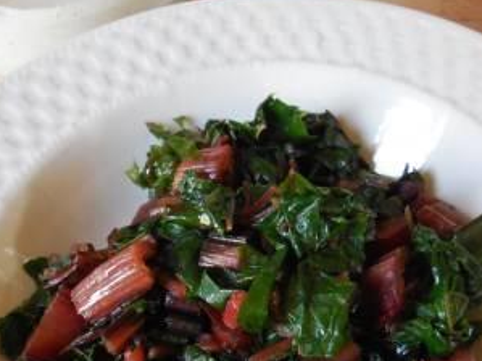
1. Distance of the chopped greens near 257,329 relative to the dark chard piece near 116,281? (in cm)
3.9 cm
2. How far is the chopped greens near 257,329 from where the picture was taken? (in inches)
13.7 in
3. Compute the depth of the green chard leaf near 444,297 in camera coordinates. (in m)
0.356 m
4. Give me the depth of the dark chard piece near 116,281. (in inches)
13.9 in
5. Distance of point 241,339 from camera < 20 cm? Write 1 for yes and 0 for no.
0
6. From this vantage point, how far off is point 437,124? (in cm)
39.9 cm
